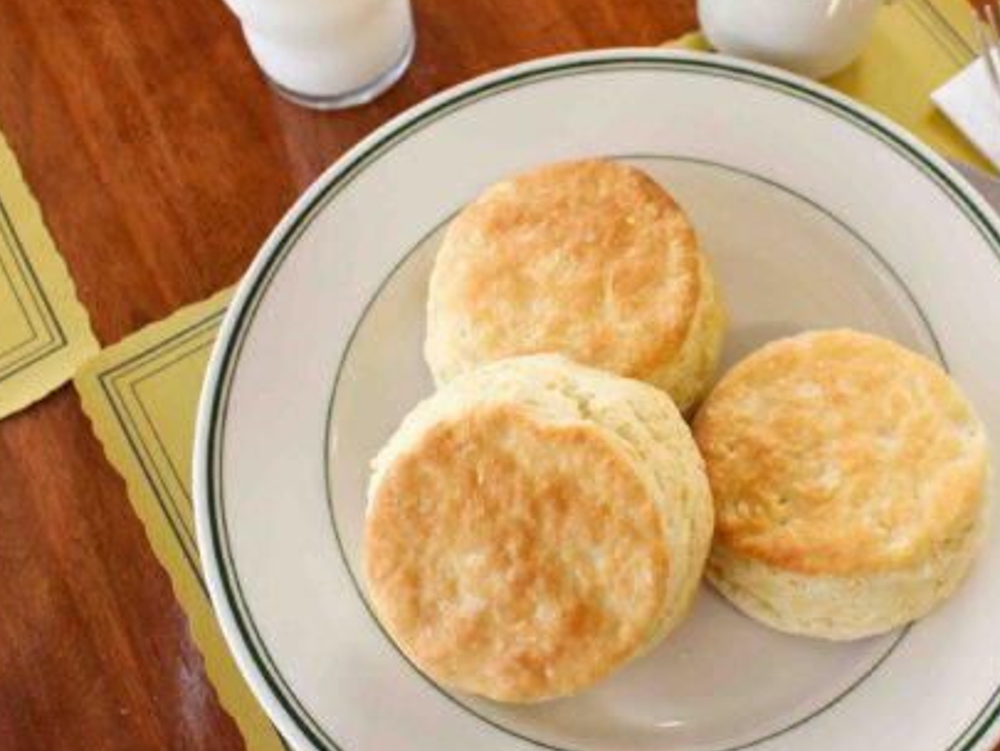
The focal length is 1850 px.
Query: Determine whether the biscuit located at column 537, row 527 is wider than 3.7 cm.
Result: Yep
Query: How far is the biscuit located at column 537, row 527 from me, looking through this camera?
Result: 0.468 m
